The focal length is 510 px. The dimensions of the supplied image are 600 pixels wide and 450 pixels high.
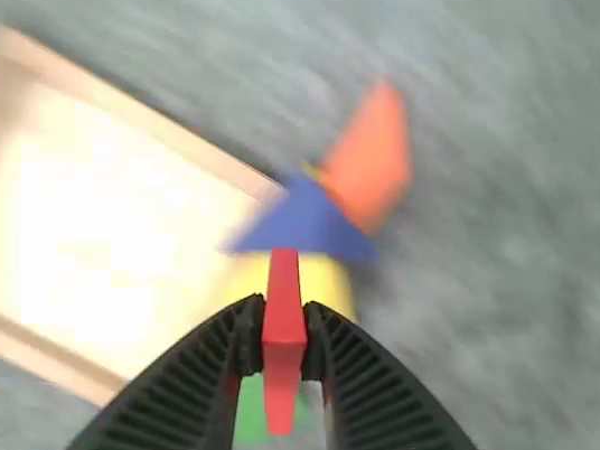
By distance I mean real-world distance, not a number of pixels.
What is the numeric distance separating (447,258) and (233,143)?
0.105m

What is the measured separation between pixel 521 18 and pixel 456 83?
36 millimetres

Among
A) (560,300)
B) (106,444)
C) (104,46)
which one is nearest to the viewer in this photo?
(106,444)

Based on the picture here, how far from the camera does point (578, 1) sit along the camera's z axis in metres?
0.207

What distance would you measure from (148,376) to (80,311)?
0.455 feet

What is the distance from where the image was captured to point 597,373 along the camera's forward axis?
23.2cm

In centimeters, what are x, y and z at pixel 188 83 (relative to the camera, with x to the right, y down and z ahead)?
(-4.5, -5.7, 20.6)

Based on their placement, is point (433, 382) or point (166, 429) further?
point (433, 382)

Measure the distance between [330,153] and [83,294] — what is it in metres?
0.120

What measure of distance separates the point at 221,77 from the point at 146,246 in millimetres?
76

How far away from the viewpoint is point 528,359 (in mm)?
231

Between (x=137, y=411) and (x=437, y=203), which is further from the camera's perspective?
(x=437, y=203)

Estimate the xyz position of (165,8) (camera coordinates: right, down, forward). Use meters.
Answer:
(-0.053, -0.085, 0.201)

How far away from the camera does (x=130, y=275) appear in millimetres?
216

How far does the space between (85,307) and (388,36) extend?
6.67 inches

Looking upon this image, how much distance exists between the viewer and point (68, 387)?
0.706 ft

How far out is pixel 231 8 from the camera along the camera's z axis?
0.664 ft

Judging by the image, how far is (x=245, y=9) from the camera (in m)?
0.203

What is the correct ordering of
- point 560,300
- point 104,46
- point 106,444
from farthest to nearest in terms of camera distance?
point 560,300, point 104,46, point 106,444

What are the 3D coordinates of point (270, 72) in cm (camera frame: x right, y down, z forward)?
(-1.2, -6.2, 20.7)

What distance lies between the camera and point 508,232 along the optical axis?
0.221m

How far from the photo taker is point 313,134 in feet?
0.696

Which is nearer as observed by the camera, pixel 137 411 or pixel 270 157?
pixel 137 411
